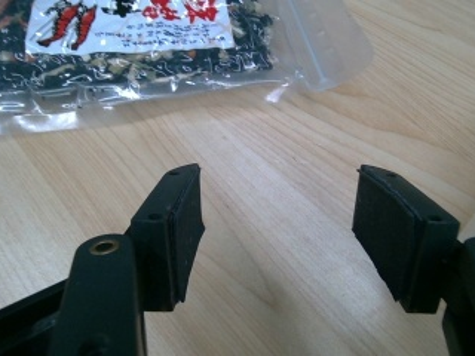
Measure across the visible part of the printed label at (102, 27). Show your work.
Real span ≈ 11.8 cm
Edge pixels: (28, 27), (230, 27)
Apparent span = 230 − 28 = 202 px
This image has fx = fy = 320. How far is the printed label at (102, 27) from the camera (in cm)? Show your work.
Distance from the camera = focal length × real span ÷ apparent span = 320 × 11.8 ÷ 202 = 18.7 cm
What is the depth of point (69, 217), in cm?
15.1
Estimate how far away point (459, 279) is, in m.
0.069
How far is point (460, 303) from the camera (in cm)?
6.8
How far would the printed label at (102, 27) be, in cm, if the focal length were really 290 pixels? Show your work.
Distance from the camera = focal length × real span ÷ apparent span = 290 × 11.8 ÷ 202 = 16.9 cm
